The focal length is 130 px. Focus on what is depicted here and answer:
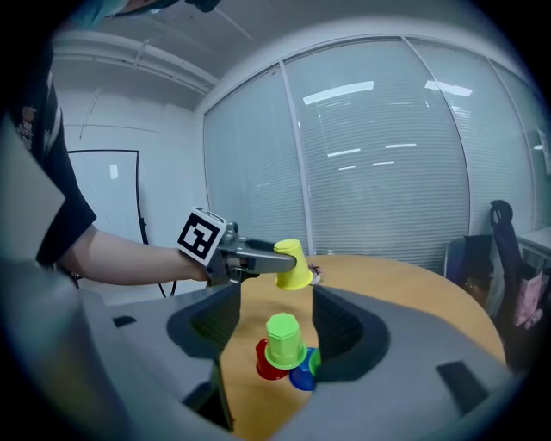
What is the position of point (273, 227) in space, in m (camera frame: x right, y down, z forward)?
(-0.027, 0.057, 0.989)

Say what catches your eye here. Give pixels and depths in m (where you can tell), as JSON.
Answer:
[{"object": "red cup", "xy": [264, 366]}, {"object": "blue cup", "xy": [302, 377]}, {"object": "light green cup", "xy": [284, 339], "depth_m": 0.145}]

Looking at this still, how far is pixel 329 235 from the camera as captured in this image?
800mm

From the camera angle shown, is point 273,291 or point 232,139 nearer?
point 273,291

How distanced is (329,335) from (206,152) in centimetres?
170.8

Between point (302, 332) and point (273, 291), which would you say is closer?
point (302, 332)

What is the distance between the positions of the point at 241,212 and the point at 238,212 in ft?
0.144

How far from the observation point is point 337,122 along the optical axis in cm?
66.1

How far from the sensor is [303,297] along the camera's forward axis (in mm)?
423

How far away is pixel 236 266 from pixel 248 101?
1402 millimetres

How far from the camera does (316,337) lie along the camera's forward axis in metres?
0.254

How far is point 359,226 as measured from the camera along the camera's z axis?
70.1 cm

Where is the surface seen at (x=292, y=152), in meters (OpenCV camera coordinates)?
(0.106, -0.473, 0.834)

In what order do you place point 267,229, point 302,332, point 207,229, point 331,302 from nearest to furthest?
1. point 331,302
2. point 207,229
3. point 302,332
4. point 267,229

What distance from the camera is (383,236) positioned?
63.5 centimetres

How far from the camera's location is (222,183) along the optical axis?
119.7 cm

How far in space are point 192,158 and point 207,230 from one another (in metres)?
1.659

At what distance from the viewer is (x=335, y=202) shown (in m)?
0.756
